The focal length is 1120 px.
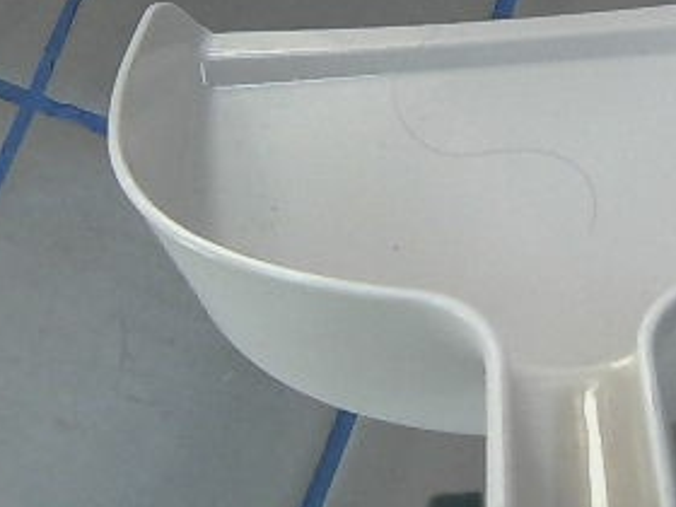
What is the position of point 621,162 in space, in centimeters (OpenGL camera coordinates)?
(6.6, 2.1, -25.7)

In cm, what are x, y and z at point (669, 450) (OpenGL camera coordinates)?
(4.5, -2.7, -15.2)

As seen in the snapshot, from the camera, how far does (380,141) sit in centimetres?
27.6

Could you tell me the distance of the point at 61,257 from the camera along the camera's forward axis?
2.028ft

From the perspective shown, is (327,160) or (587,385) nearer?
(587,385)

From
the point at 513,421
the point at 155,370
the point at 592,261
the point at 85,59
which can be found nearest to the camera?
the point at 513,421

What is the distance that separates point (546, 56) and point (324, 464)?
0.320 metres

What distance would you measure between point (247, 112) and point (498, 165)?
0.067 metres

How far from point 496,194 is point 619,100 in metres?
0.039

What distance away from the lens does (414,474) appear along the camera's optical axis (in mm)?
536

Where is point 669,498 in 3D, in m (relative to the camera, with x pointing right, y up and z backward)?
(0.044, -0.033, -0.147)

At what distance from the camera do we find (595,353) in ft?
0.761

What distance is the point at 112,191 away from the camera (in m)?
0.614

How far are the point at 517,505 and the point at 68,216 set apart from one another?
498 millimetres

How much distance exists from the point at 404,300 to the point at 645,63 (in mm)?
122

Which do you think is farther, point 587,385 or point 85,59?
point 85,59

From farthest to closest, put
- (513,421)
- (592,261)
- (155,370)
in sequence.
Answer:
1. (155,370)
2. (592,261)
3. (513,421)

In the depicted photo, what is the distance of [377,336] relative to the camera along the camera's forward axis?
19.7cm

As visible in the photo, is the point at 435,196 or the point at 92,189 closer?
the point at 435,196

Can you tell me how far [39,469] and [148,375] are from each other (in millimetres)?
73

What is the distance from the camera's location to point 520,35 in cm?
27.3

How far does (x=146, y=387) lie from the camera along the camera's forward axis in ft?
1.937

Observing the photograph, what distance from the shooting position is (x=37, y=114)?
636 mm
